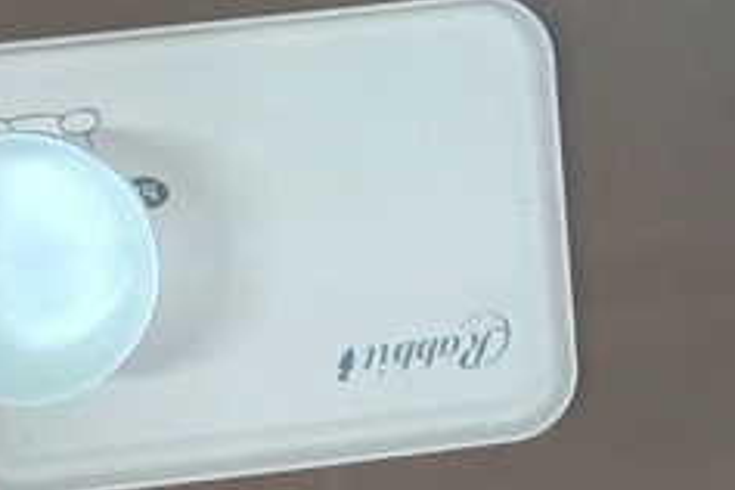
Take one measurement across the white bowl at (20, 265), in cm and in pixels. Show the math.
Actual size ≈ 12.0 cm
Edges: (18, 134), (18, 401)
Size in the image = 401 − 134 = 267 px
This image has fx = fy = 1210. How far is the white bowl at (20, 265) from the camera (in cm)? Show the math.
Depth = focal length × actual size / size in the image = 1210 × 12.0 / 267 = 54.4 cm
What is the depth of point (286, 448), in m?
0.59
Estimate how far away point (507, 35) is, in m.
0.58
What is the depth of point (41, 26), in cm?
56.4
